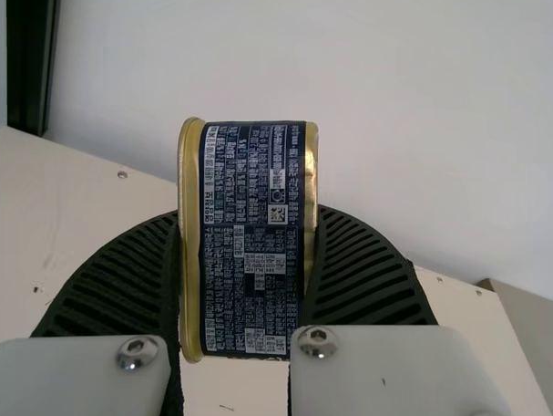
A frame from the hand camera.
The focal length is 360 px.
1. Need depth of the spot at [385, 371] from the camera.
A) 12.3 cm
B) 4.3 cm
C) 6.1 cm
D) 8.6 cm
C) 6.1 cm
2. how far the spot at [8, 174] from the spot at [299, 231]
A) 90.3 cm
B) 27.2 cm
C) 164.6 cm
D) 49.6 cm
D) 49.6 cm
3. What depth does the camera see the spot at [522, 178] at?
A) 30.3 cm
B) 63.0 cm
B) 63.0 cm
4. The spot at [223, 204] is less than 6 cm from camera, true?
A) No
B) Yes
A) No
